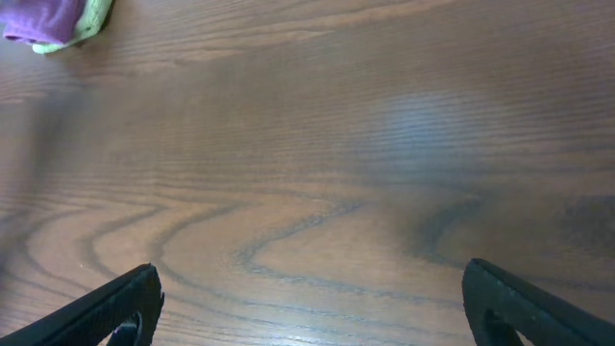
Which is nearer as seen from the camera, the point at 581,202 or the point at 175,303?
the point at 581,202

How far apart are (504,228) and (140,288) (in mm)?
206

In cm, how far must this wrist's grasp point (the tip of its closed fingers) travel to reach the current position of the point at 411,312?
13.6

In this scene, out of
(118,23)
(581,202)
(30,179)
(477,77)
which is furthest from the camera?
(118,23)

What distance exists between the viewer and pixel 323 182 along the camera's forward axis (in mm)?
254

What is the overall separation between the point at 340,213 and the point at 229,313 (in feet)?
0.382

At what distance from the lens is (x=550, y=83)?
0.723ft

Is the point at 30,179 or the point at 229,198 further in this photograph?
the point at 30,179

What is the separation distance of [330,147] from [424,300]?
0.134 m

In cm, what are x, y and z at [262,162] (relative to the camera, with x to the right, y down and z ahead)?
(-3.8, -0.8, 28.2)

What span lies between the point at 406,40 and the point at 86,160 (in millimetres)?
385

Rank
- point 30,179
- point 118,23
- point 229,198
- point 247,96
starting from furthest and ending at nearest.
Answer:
point 118,23
point 30,179
point 247,96
point 229,198

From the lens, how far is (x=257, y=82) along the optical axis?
12.70 inches

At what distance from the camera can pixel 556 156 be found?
0.663 feet

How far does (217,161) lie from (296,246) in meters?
0.119

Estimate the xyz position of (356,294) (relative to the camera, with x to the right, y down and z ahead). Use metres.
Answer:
(0.035, 0.084, 0.214)

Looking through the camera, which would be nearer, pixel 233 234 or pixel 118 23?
pixel 233 234

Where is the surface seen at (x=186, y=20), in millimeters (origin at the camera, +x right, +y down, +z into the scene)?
(-157, -201, 412)

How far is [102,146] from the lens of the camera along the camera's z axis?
1.228 ft

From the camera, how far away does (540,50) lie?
0.758 feet

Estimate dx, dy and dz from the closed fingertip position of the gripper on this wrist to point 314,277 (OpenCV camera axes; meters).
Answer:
(0.008, 0.042, 0.133)

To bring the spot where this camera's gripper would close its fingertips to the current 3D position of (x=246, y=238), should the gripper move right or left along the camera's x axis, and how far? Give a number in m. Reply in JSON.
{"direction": "left", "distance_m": 0.048}

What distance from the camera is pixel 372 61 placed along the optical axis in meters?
0.281

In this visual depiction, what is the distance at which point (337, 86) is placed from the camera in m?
0.284

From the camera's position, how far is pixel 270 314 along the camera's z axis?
23.0 cm

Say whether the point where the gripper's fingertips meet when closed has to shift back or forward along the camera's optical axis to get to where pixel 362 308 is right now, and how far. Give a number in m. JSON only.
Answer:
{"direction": "forward", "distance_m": 0.114}

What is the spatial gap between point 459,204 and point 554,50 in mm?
137
